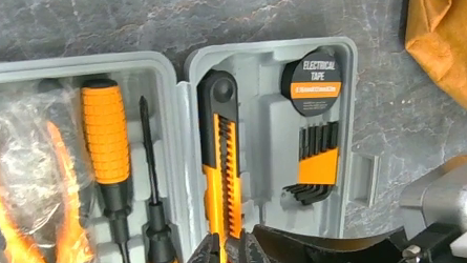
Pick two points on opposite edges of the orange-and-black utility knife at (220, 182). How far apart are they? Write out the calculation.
True size ~ 2.2 cm
Endpoints: (206, 183), (239, 182)
Size in pixels = sqrt((239 - 206)**2 + (183 - 182)**2) = 33 px
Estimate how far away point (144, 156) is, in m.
0.240
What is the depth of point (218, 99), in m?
0.243
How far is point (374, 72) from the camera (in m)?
0.318
